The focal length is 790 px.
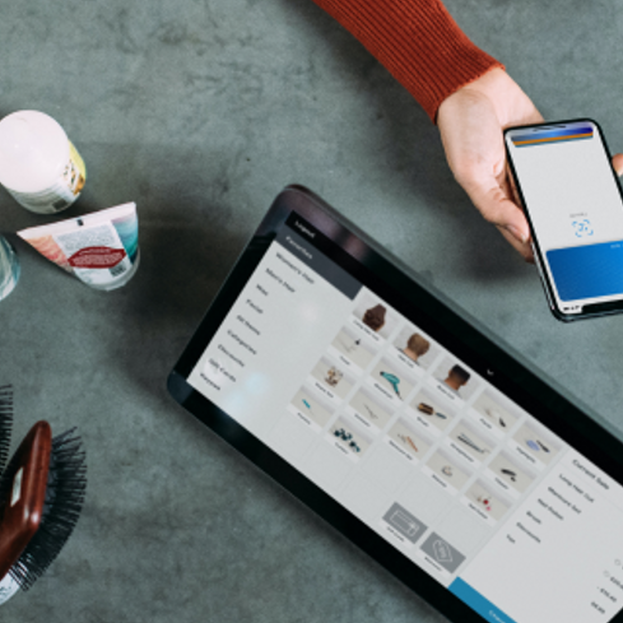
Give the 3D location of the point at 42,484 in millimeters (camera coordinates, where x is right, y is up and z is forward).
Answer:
(-224, -145, 650)

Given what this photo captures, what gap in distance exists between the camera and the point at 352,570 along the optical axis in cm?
86

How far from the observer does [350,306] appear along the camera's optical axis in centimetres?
73

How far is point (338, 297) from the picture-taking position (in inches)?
28.8

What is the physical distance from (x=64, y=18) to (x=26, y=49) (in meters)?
0.06

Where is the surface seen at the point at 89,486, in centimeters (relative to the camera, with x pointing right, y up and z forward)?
(-24, -19, 84)

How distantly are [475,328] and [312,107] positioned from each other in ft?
1.10

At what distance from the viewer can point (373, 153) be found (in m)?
0.89

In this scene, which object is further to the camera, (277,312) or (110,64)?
(110,64)

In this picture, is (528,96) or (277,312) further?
(528,96)

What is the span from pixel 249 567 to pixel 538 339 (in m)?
0.39

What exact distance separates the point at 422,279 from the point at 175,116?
0.35 m

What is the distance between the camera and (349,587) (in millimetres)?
858

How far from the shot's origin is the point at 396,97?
91cm

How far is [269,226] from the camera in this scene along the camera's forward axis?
0.72 m

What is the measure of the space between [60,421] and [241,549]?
0.24 metres

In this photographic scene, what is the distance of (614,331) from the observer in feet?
2.90

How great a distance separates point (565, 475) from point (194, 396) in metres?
0.35

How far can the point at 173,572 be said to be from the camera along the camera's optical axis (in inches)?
33.2

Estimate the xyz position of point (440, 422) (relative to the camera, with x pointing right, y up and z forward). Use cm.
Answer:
(12, -10, 74)
